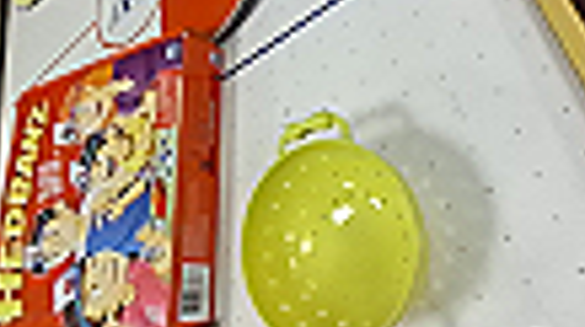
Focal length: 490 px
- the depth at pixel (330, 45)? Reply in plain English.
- I'd estimate 35.3cm.
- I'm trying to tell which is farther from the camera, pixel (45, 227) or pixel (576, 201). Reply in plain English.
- Pixel (45, 227) is more distant.
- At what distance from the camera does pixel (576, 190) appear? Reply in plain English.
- I'd estimate 23.4cm.
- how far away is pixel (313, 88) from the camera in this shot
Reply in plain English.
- Its depth is about 35.6cm.
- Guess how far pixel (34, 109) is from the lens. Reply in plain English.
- It's roughly 51.3cm from the lens.
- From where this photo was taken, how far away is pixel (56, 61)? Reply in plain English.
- About 67.8cm from the camera.
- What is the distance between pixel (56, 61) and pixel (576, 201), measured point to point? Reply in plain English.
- Straight line: 66.6cm.
